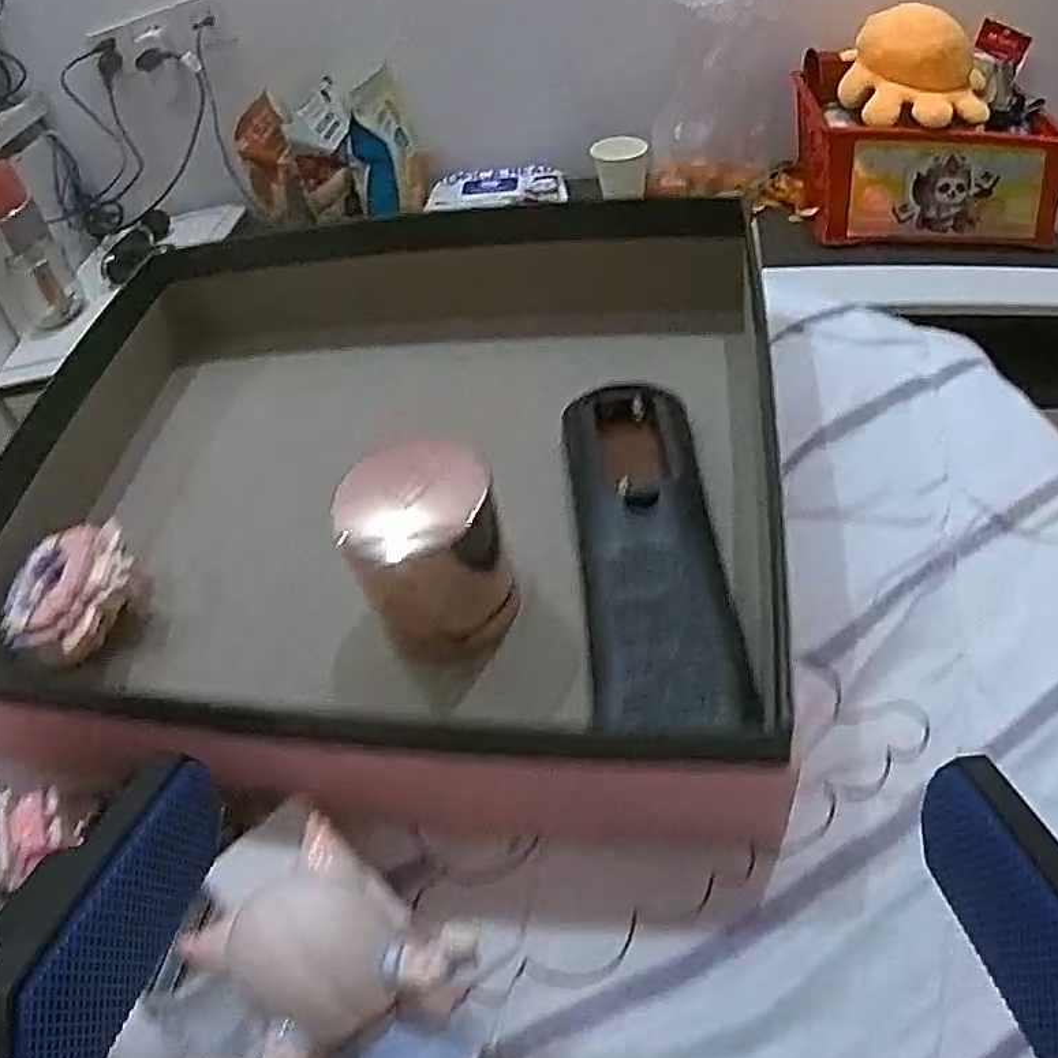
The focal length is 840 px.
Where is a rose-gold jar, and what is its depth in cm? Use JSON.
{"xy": [418, 534], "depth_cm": 22.1}
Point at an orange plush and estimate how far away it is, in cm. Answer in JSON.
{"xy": [911, 53], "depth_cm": 80.9}
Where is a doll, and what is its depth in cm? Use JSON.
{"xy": [326, 953], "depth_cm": 15.3}
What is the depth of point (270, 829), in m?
0.208
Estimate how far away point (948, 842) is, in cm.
9.8
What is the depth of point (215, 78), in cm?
104.4
